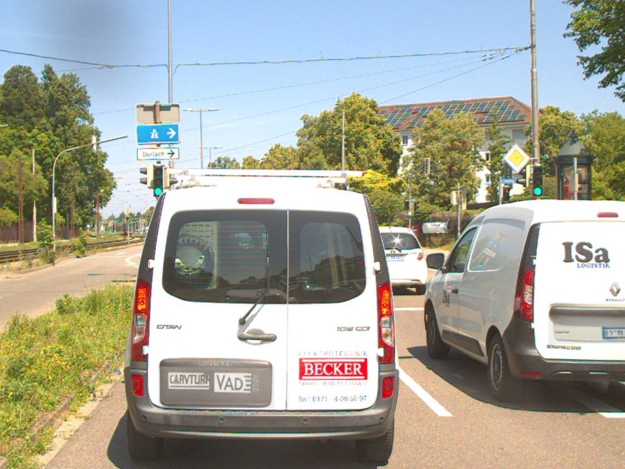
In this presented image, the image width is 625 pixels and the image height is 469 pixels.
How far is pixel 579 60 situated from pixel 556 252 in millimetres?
40719

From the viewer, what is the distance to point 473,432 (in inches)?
287

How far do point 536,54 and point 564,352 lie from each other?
3479 cm

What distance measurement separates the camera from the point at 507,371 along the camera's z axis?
327 inches

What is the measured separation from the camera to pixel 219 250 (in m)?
5.99

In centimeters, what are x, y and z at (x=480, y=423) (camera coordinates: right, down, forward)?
(133, 143, 761)

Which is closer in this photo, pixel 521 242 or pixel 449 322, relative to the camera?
pixel 521 242

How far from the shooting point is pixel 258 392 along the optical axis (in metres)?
5.59

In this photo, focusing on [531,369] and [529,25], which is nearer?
[531,369]

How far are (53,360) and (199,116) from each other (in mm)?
52340

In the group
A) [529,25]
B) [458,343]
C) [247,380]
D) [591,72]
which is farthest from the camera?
[591,72]

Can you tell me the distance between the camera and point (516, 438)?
7027mm

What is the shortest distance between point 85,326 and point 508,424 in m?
5.76

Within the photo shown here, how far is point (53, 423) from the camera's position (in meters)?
6.95

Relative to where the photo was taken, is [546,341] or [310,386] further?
[546,341]

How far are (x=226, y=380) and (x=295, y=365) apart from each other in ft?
1.38

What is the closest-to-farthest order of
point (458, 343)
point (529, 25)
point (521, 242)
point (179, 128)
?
1. point (521, 242)
2. point (458, 343)
3. point (179, 128)
4. point (529, 25)

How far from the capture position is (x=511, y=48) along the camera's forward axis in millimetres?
40343

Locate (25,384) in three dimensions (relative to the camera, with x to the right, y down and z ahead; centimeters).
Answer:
(-217, 108, 706)

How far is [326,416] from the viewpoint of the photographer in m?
5.62

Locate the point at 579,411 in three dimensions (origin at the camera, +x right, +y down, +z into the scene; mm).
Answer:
(2273, 1448, 8236)

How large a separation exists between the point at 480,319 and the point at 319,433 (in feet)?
14.0

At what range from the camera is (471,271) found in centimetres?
997
